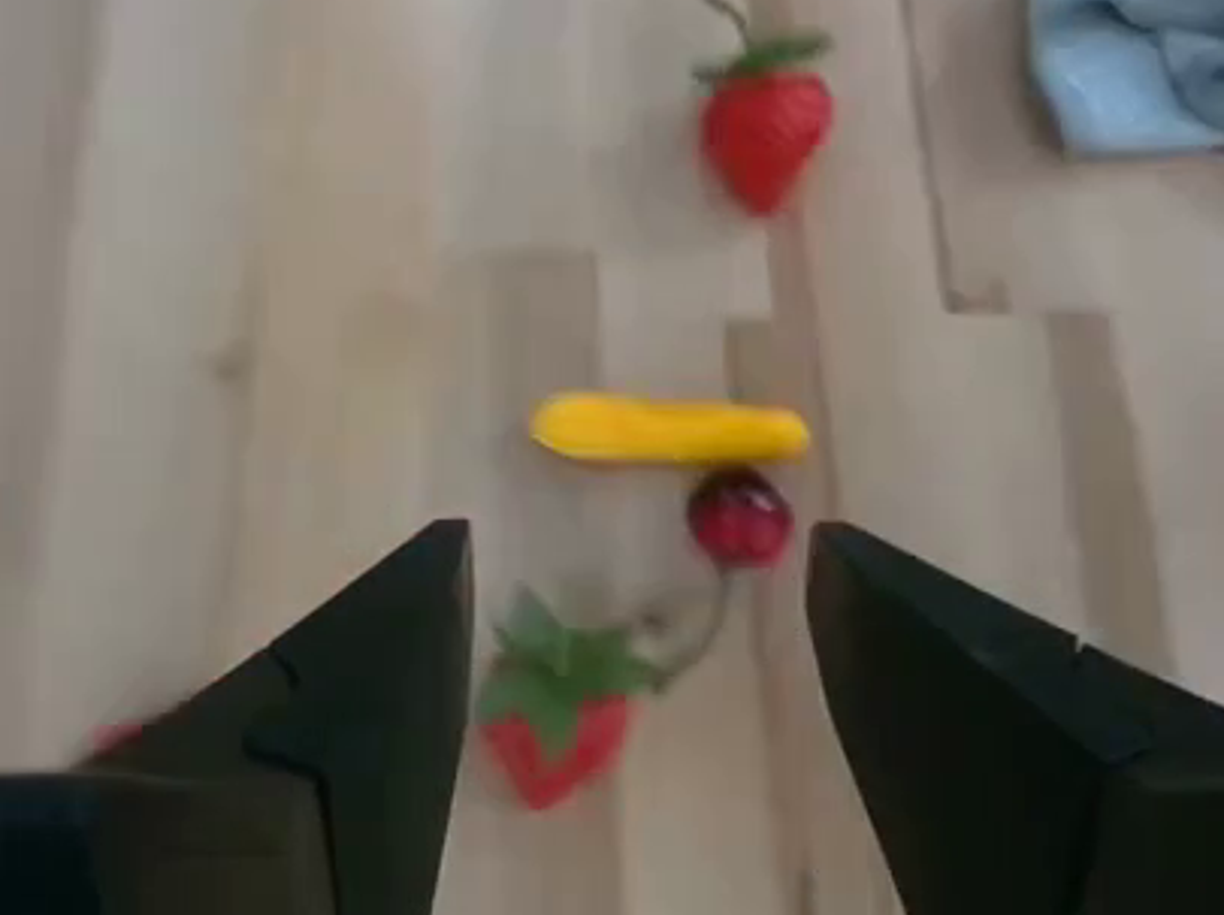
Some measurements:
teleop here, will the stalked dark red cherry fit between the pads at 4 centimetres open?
Yes.
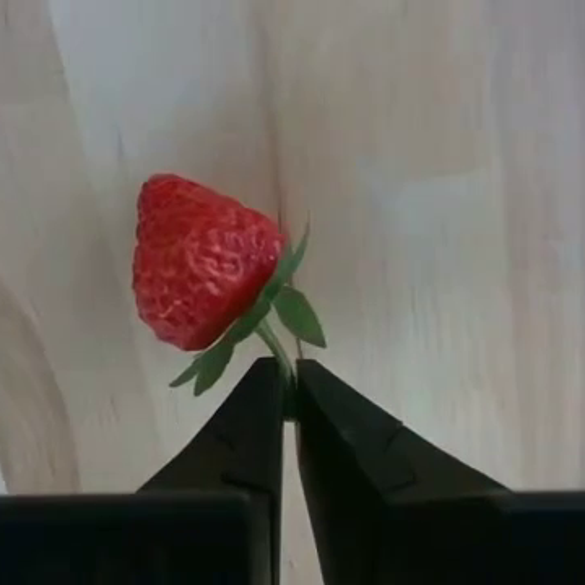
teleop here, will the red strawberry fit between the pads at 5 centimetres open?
Yes.
